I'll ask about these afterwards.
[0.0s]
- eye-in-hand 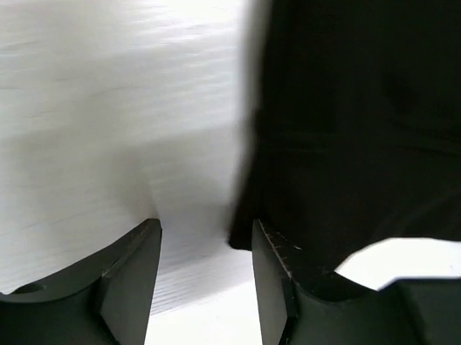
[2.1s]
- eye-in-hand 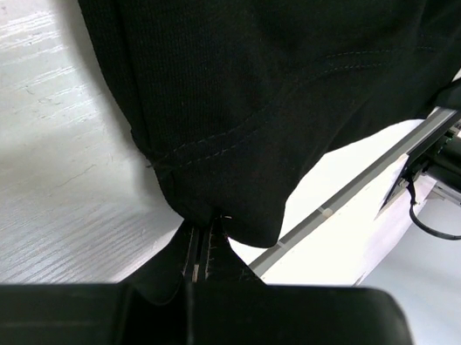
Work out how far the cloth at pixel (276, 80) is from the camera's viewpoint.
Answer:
14.0 centimetres
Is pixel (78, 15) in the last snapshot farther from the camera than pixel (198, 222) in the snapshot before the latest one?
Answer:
no
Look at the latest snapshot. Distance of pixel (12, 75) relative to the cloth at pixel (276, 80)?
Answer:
9.4 centimetres
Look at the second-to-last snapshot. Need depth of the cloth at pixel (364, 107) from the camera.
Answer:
15.0 centimetres
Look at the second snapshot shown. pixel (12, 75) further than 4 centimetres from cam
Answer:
yes
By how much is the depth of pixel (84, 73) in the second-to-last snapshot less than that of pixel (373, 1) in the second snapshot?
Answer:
5.0 centimetres
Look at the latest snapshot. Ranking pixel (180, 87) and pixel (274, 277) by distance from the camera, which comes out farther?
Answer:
pixel (274, 277)
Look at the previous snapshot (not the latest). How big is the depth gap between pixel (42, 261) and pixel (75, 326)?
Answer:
7.4 centimetres
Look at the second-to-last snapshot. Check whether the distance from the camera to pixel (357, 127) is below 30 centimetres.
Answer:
yes
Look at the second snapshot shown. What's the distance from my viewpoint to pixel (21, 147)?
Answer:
8.7 centimetres
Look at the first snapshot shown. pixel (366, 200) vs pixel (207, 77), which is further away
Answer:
pixel (366, 200)
